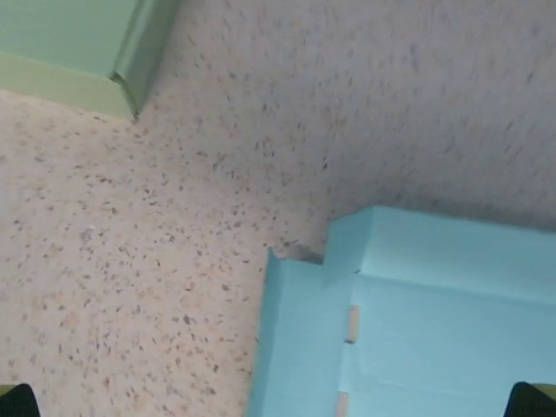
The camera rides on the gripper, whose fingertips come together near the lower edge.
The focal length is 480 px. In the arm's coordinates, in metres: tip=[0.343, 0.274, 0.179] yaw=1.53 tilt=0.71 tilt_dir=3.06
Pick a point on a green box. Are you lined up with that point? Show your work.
Green box: at (31, 4)
Spot straight below the gripper: (262, 373)
Error right in the image ≈ -0.119 m
Error up in the image ≈ 0.185 m
Image right, in the arm's axes = (cos(yaw), sin(yaw)) = (cos(1.53), sin(1.53)) = (0.041, 0.999)
Image up, in the arm's axes = (-sin(yaw), cos(yaw)) = (-0.999, 0.041)
Move = error right × image right + error up × image up = -0.119 × (0.041, 0.999) + 0.185 × (-0.999, 0.041) = (-0.190, -0.111) m
Target = tip + move = (0.343, 0.274) + (-0.190, -0.111) = (0.153, 0.163) m
Distance to move = √((-0.190)² + (-0.111)²) = 0.220 m
Lined up (within 0.02 m)? 0.220 ≥ 0.02, so no
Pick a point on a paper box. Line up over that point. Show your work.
Paper box: at (485, 324)
Spot straight below the gripper: (262, 373)
Error right in the image ≈ 0.120 m
Error up in the image ≈ 0.024 m
Image right, in the arm's axes = (cos(yaw), sin(yaw)) = (cos(1.53), sin(1.53)) = (0.041, 0.999)
Image up, in the arm's axes = (-sin(yaw), cos(yaw)) = (-0.999, 0.041)
Move = error right × image right + error up × image up = 0.120 × (0.041, 0.999) + 0.024 × (-0.999, 0.041) = (-0.019, 0.121) m
Target = tip + move = (0.343, 0.274) + (-0.019, 0.121) = (0.324, 0.395) m
Distance to move = √((-0.019)² + 0.121²) = 0.122 m
Lined up before moving (within 0.02 m)? 0.122 ≥ 0.02, so no
